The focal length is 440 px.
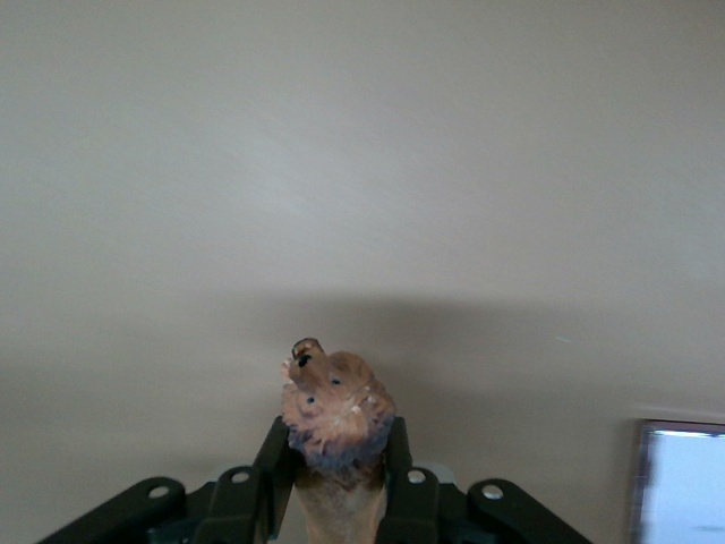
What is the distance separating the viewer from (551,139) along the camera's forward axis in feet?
0.836

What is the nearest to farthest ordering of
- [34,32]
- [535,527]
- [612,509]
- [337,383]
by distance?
[535,527], [337,383], [34,32], [612,509]

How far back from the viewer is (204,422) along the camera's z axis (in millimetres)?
267

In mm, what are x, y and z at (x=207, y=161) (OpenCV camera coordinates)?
(-92, -67, 255)

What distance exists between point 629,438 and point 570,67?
8.86 inches

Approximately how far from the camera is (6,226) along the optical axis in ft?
0.847

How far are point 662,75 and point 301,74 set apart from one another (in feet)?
0.683

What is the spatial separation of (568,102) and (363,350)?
0.189 meters

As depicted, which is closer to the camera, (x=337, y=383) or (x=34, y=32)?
(x=337, y=383)

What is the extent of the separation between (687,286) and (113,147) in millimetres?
350

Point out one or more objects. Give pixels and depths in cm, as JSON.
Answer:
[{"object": "phone", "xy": [683, 481], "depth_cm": 26.2}, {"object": "lion statue", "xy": [335, 418], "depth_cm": 13.6}]

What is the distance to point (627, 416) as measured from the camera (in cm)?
26.7

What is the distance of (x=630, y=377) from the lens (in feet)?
0.870

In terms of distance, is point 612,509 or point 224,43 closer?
point 224,43

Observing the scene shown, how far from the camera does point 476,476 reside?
27.0cm

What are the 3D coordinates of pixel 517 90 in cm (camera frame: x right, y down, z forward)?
(8.7, -10.8, 25.3)

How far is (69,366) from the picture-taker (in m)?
0.265

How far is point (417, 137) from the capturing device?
25.5 cm
